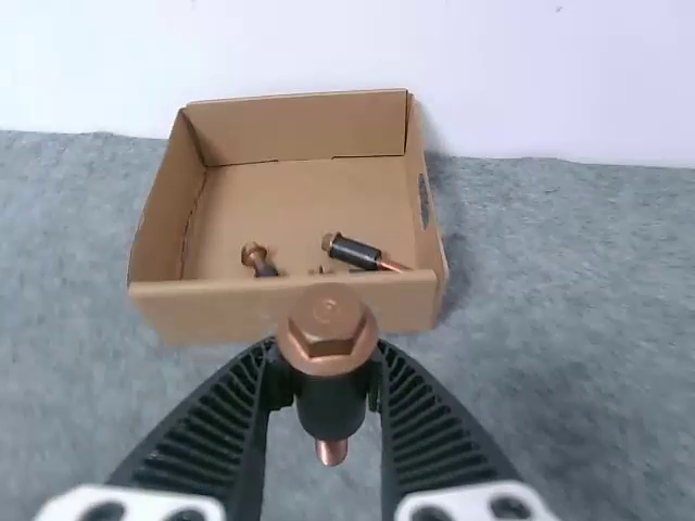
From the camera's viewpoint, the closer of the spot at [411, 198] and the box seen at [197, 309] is the box seen at [197, 309].
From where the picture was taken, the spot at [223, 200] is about 16.6 inches away.
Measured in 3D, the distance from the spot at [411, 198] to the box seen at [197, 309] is 7.8 inches.
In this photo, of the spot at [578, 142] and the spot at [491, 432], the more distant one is the spot at [578, 142].
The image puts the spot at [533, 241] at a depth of 15.1 inches.
